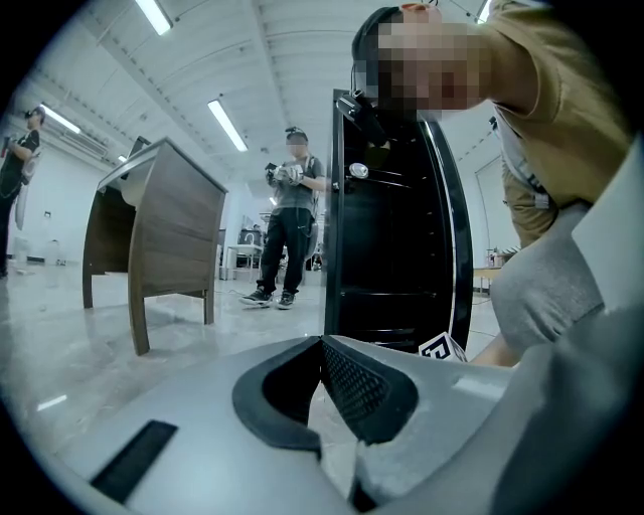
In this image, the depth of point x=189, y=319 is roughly 665 millimetres.
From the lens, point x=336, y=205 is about 371 millimetres away.
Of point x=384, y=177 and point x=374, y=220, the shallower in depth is point x=384, y=177.
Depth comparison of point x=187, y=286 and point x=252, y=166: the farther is point x=252, y=166.
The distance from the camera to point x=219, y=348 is 466 millimetres.
